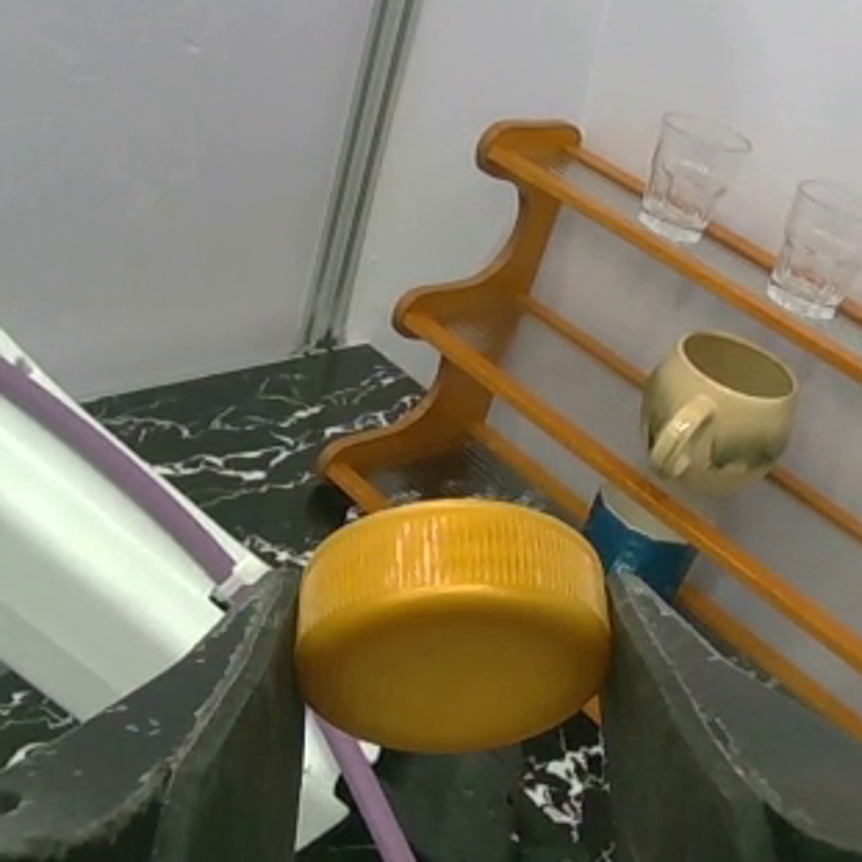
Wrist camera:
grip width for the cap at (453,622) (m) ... 0.036
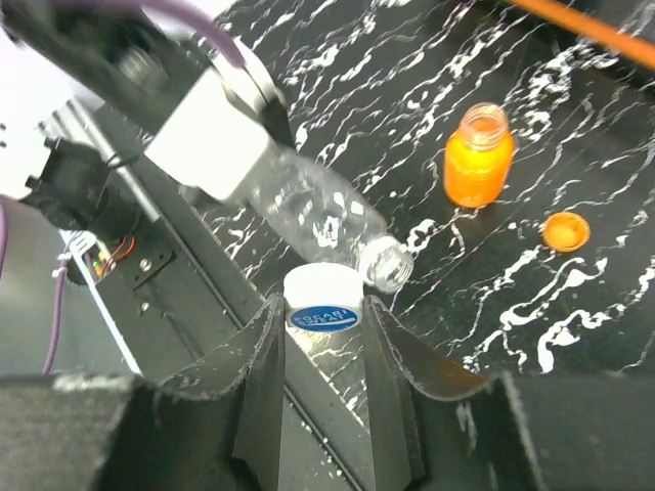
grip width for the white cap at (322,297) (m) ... 0.027
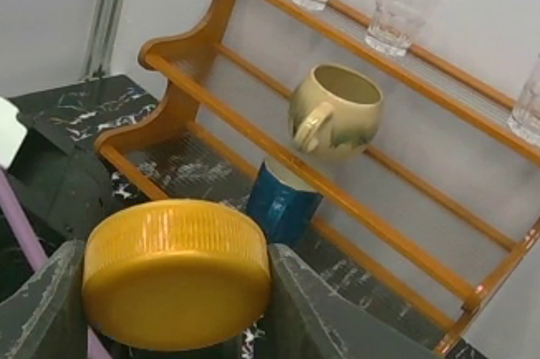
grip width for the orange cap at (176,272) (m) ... 0.036
